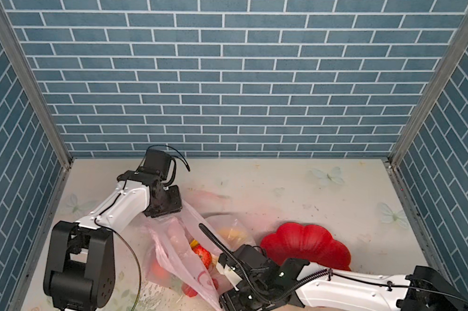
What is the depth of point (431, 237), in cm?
108.3
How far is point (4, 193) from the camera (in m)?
0.920
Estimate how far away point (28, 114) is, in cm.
104.8
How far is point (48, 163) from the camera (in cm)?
116.4
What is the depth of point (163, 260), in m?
0.804
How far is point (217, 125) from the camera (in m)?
1.163
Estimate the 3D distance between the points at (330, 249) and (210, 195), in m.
0.410
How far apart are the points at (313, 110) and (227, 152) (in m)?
0.332
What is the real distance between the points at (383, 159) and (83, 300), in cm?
112.7
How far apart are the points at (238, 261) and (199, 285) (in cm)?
18.9
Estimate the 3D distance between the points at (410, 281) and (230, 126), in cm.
79.0
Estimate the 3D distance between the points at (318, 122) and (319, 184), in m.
0.206
